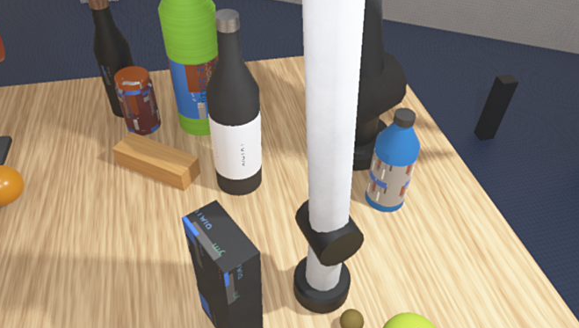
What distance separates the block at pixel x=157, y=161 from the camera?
753 millimeters.
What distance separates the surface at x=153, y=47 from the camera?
2730 millimeters.
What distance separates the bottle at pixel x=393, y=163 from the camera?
656 millimeters.
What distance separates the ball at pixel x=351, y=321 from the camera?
573 millimeters.
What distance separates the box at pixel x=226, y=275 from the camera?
434 millimeters.
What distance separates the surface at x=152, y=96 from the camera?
810 millimeters.
